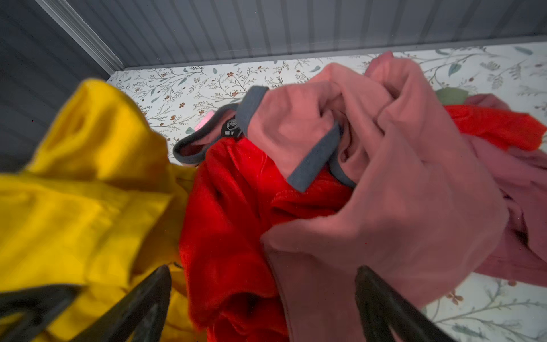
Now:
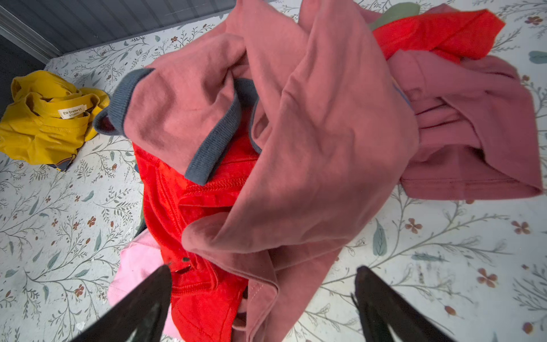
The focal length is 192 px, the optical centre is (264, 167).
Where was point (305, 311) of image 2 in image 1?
out of view
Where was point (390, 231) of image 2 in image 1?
hidden
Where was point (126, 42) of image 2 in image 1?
[185, 68]
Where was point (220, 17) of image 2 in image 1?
[275, 62]
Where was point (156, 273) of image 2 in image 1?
on the gripper
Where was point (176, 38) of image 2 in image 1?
[232, 73]
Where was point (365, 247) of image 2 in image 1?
hidden
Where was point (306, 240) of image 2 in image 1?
hidden
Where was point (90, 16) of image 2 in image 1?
[159, 43]
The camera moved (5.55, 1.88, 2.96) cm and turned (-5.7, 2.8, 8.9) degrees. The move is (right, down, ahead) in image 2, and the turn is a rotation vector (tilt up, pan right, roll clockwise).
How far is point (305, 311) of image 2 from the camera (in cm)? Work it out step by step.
Match in image 1: out of view, so can't triangulate
Depth by eye ≈ 19.8 cm
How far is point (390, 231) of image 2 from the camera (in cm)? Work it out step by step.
Match in image 1: hidden, so can't triangulate
Depth by eye ≈ 20.1 cm
